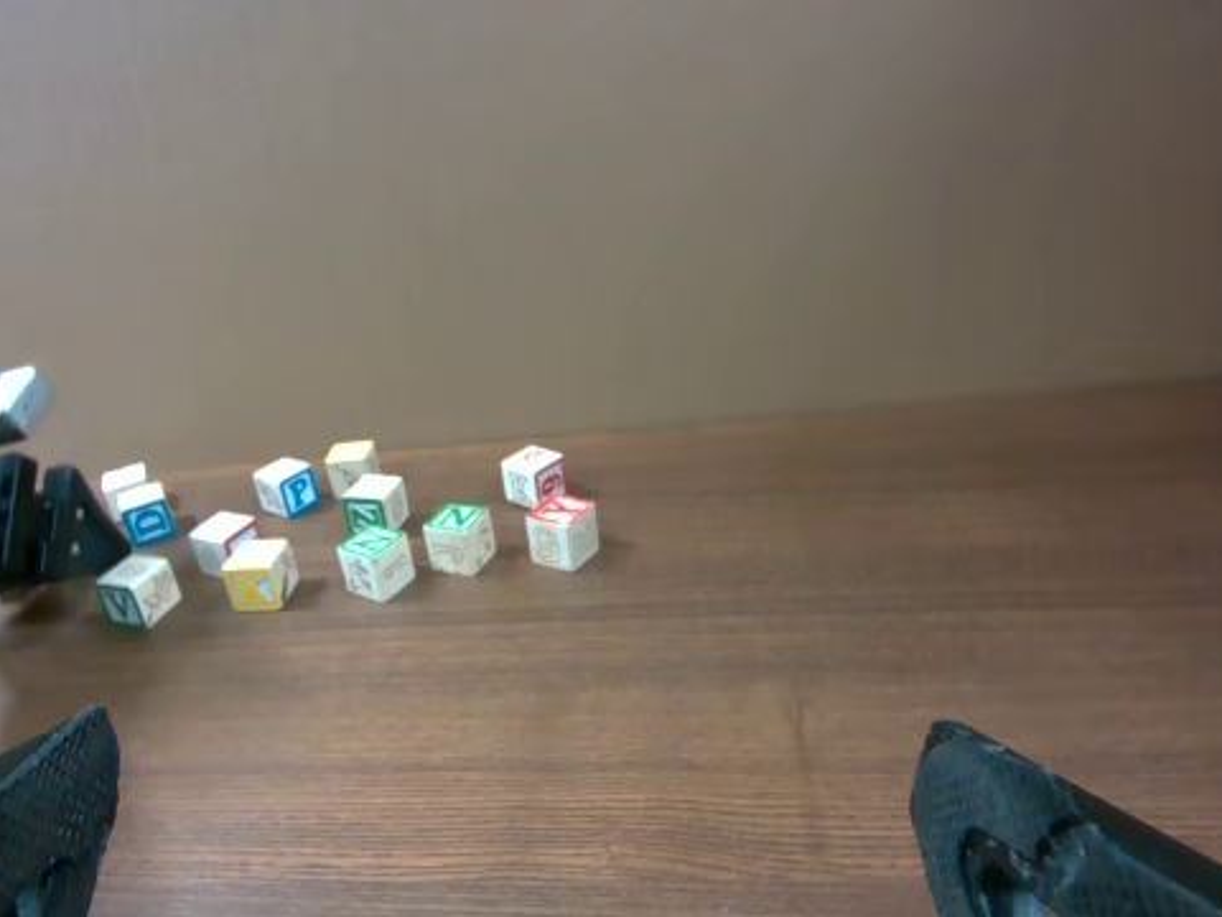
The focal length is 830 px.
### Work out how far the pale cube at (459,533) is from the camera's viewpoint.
468 mm

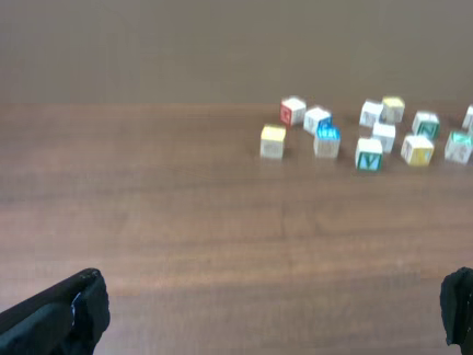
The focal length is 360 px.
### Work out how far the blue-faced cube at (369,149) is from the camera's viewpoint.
460 mm

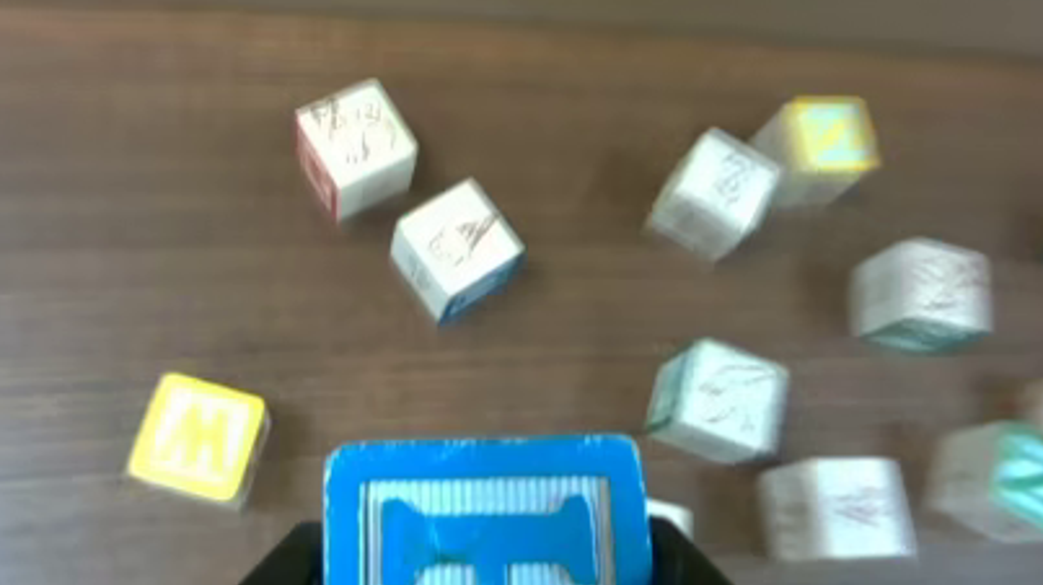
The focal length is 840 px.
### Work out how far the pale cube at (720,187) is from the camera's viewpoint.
295 mm

